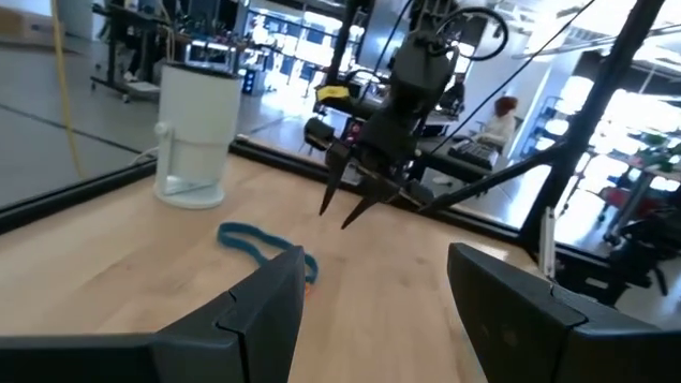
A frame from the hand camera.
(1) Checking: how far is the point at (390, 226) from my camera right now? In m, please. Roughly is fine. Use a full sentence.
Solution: In this image, the depth of the point at (390, 226) is roughly 0.67 m.
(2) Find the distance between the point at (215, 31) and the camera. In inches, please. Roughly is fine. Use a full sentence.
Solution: The estimated depth of the point at (215, 31) from the camera is 172 in.
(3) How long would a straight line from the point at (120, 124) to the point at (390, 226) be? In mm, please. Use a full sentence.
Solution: The actual distance between the point at (120, 124) and the point at (390, 226) is close to 3387 mm.
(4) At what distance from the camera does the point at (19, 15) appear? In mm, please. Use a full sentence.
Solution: From the viewpoint of this photo, the point at (19, 15) is 4334 mm away.
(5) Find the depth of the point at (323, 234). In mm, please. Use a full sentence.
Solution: Looking through the camera, the point at (323, 234) is about 561 mm away.
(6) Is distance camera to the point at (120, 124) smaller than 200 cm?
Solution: No
